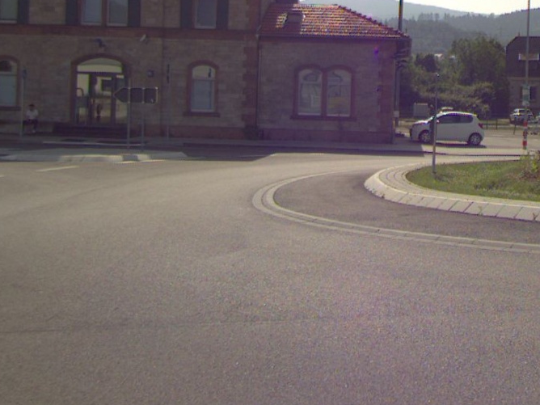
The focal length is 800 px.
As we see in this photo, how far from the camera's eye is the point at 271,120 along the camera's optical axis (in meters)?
35.7

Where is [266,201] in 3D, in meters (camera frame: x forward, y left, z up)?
(13.66, 0.04, 0.02)

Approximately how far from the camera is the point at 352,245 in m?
8.85

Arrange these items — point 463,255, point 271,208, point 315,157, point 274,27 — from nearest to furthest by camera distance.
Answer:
point 463,255 < point 271,208 < point 315,157 < point 274,27

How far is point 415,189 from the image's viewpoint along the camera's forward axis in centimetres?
1329

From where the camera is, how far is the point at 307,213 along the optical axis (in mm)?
11931

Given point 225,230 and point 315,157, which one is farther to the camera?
point 315,157

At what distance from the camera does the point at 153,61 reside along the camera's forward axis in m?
35.9

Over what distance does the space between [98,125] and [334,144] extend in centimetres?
1033

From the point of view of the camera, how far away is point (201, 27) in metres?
35.3

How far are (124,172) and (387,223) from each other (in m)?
10.6

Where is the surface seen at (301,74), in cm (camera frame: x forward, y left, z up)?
(3547, -144, 548)

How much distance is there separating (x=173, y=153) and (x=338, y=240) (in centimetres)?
1734

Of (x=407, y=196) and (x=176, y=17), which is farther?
(x=176, y=17)

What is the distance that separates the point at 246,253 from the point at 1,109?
103 ft

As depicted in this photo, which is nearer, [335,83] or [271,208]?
[271,208]

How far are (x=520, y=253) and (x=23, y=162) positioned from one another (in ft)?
57.7

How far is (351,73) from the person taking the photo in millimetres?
34925

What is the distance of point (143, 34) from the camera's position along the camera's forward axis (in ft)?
117

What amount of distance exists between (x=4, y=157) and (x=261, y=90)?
13532 millimetres

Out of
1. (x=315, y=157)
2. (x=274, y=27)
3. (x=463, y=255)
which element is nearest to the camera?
(x=463, y=255)

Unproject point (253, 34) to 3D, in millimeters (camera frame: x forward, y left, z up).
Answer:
(34856, 713, 7093)

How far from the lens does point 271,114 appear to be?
117ft
